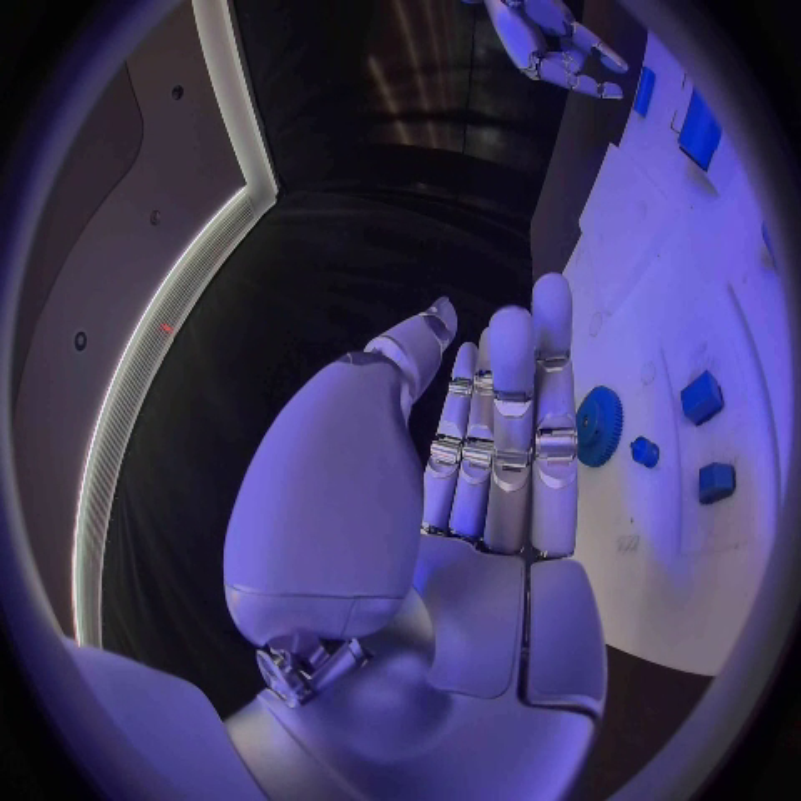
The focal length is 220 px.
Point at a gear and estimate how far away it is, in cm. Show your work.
Position in the image: (599, 426)
Opposite edges: (599, 386), (599, 466)
Span in pixels = 466 − 386 = 80 px
Real span ≈ 5.8 cm
Depth = focal length × real span / span in pixels = 220 × 5.8 / 80 = 15.9 cm
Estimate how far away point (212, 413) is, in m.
0.720
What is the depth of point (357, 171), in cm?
101.6
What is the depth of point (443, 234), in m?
0.920
